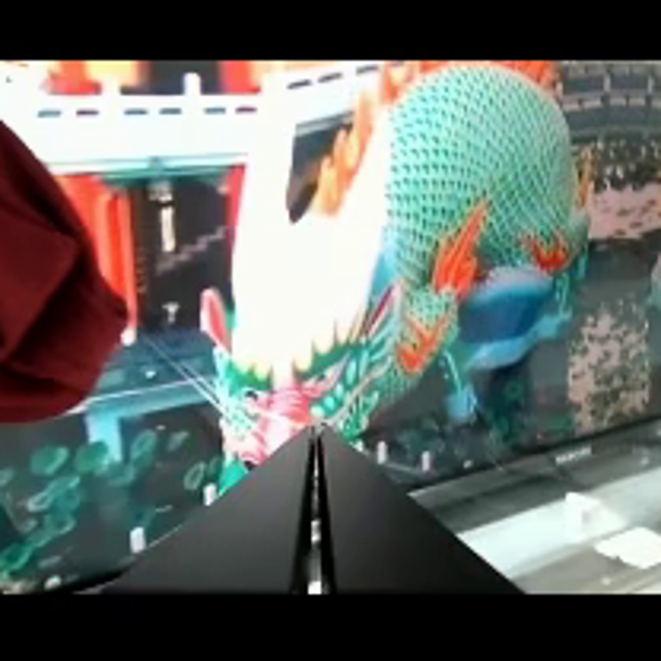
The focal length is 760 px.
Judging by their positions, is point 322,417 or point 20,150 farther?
point 322,417

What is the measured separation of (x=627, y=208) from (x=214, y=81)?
0.240m

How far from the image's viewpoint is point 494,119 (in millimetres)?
354

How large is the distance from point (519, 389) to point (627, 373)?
0.270 ft

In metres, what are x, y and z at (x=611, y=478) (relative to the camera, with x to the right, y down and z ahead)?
(0.170, 0.089, 0.465)

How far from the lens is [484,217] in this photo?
36.8cm

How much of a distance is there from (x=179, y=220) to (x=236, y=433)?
0.099 m

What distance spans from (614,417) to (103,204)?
32.7cm

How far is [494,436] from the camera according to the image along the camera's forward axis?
41.8 centimetres

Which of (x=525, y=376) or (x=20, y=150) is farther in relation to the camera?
(x=525, y=376)

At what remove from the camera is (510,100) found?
1.167 feet

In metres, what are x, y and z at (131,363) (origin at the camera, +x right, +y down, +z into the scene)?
(-0.079, 0.013, 0.303)

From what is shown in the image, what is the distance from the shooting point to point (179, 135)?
287 mm

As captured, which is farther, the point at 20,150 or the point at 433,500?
the point at 433,500

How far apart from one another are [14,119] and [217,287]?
0.098 meters

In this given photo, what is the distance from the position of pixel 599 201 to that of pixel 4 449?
308mm

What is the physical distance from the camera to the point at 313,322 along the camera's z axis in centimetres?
33.9

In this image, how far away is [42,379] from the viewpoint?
26.8 centimetres

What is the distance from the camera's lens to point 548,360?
42.0 cm

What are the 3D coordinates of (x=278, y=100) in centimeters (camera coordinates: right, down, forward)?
(-2.1, -9.1, 30.2)

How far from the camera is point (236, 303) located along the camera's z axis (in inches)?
12.53
